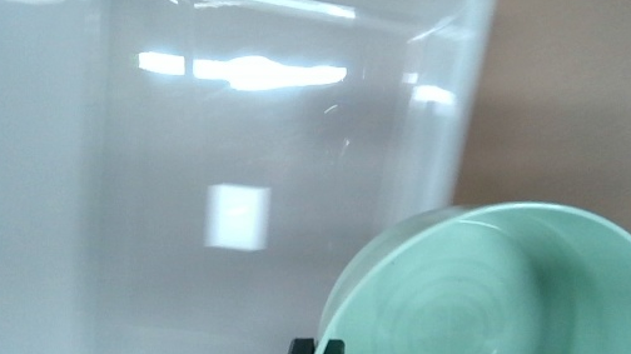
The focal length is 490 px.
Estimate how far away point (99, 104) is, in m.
0.334
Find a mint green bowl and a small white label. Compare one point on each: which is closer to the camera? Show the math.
Mint green bowl: pixel (525, 318), depth ≈ 18.9 cm
Small white label: pixel (235, 224), depth ≈ 35.0 cm
Compare the depths: 18.9 < 35.0
Answer: mint green bowl
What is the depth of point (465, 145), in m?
0.335
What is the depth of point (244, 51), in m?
0.325
